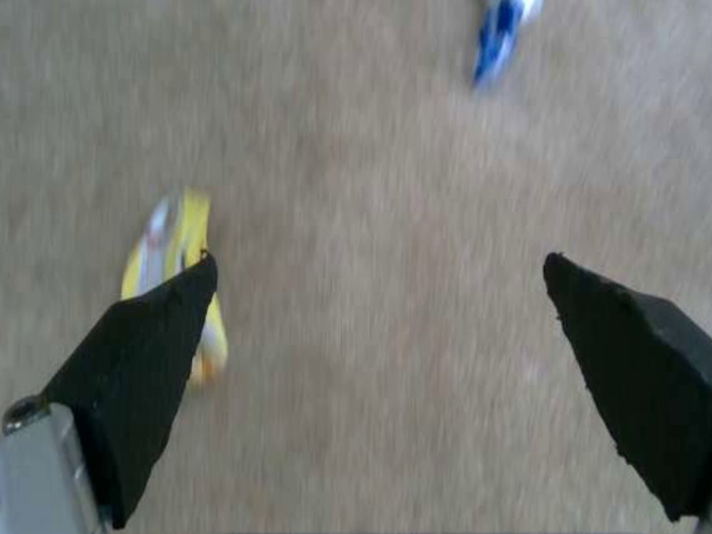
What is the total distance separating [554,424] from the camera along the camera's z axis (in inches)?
11.90

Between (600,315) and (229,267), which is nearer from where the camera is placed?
(600,315)

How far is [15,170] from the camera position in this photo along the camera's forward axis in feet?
0.876

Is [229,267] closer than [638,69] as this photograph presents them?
Yes

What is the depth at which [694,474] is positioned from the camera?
7.6cm

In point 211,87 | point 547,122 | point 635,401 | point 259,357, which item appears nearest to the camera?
point 635,401

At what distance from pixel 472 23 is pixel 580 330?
38.9 centimetres

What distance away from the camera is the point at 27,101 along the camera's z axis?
0.284m

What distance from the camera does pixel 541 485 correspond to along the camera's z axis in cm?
28.5

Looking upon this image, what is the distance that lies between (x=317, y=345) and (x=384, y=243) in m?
0.084

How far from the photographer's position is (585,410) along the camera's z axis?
0.313 meters

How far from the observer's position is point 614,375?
96 mm

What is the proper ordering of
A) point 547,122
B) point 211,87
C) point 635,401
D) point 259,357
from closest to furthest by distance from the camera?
1. point 635,401
2. point 259,357
3. point 211,87
4. point 547,122

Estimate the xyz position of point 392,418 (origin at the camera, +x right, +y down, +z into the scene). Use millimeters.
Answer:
(25, 78, 275)

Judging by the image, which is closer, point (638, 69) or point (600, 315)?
point (600, 315)

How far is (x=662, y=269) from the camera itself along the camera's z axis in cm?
38.3

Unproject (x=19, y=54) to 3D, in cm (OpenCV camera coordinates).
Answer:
(-25.0, -11.9, 29.4)

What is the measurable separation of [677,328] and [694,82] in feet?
1.885

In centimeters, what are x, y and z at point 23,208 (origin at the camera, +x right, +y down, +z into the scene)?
(-22.0, -2.9, 26.1)

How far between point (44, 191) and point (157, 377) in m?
0.256

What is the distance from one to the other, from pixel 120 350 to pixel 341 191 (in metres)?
0.258

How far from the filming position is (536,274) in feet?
1.129

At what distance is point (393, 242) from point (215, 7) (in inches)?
8.73
